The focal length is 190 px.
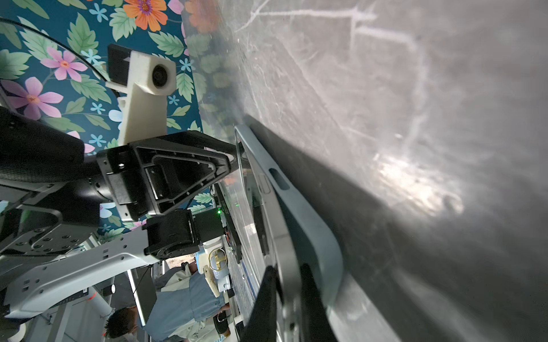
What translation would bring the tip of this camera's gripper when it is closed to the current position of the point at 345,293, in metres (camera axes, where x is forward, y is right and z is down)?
(0.006, 0.032, 0.012)

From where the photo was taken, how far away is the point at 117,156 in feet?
0.543

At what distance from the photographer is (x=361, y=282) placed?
8.7cm

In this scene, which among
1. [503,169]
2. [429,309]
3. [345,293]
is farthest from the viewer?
[345,293]

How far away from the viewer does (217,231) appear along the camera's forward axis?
43.5cm

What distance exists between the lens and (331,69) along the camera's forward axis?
7.6cm

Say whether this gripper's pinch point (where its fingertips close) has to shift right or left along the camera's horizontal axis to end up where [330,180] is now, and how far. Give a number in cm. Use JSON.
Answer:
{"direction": "right", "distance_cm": 2.2}

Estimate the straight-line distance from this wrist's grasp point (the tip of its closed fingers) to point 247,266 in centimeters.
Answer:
30.8

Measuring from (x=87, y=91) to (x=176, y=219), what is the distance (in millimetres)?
420

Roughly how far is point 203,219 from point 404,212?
438 mm

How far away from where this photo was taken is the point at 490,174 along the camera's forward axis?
0.137ft

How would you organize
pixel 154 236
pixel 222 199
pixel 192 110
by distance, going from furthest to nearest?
pixel 192 110
pixel 222 199
pixel 154 236

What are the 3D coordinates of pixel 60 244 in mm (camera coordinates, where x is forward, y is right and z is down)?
(219, -258, 83)

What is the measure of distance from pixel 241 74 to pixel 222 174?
8.6cm

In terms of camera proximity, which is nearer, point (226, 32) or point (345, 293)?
point (345, 293)

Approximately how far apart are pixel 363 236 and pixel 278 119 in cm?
8.0

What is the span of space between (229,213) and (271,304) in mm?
390

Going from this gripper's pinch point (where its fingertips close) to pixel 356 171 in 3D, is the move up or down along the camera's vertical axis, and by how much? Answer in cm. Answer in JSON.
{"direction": "up", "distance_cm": 4.9}

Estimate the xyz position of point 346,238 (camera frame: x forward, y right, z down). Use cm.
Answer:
(9.0, 2.9, 3.1)

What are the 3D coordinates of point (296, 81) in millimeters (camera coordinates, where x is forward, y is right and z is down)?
(97, 6, -41)

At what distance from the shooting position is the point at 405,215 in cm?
6.1

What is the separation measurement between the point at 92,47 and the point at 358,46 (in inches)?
26.78

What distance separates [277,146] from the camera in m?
0.134

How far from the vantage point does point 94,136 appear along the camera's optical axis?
547 mm

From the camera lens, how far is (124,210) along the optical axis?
17.1 centimetres

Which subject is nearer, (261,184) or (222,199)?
(261,184)
